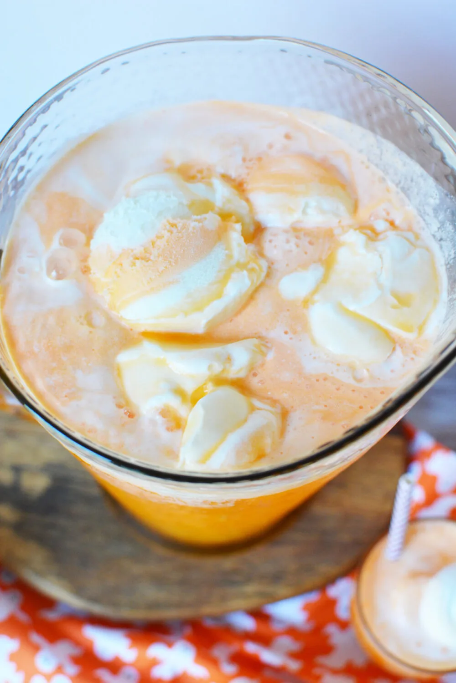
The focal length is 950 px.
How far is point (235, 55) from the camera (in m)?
0.480
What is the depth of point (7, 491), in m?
0.528
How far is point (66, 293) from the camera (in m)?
0.419
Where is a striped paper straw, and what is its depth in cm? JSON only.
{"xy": [399, 517], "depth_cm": 48.8}
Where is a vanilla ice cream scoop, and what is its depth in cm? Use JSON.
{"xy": [172, 263], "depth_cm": 40.2}
